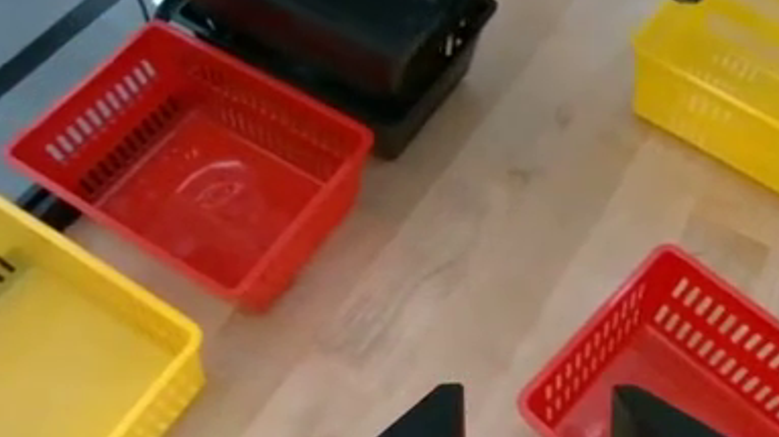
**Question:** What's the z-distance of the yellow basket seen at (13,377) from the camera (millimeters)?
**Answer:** 322 millimeters

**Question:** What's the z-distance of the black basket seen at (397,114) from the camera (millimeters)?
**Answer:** 361 millimeters

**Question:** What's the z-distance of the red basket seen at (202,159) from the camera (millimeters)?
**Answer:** 382 millimeters

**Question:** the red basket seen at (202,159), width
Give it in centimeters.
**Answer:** 14.8 centimeters

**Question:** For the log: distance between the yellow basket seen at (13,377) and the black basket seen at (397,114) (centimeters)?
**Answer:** 23.5 centimeters

